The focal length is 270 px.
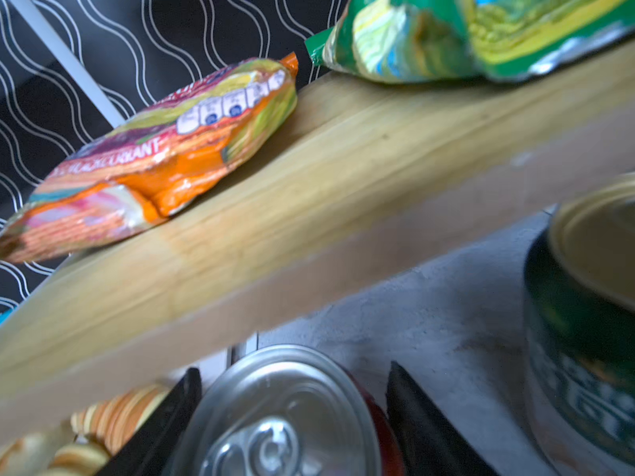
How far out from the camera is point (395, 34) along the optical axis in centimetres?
6.7

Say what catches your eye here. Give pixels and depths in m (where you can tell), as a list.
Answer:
- wooden shelf (339, 185)
- orange-red snack packet (157, 165): 0.078 m

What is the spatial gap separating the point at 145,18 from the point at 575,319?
360 millimetres

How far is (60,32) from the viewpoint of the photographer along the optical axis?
0.746 ft

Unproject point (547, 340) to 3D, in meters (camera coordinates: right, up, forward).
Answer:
(0.071, -0.030, 0.091)

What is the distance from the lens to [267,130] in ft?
0.27

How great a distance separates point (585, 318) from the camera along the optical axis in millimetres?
76

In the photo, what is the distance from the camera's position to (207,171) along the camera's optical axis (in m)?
0.08

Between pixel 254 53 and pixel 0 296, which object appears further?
pixel 0 296

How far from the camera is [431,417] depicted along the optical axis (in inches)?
2.86

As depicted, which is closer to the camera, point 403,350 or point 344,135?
point 344,135

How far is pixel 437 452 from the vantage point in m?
0.07

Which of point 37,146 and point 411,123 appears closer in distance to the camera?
point 411,123

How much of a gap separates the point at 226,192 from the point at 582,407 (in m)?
0.13

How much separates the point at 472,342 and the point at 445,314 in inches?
0.97

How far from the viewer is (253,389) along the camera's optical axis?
0.286 feet

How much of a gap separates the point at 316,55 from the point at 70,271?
0.539 ft

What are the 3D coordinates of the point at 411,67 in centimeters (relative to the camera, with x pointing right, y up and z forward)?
(2.3, 3.9, 6.7)
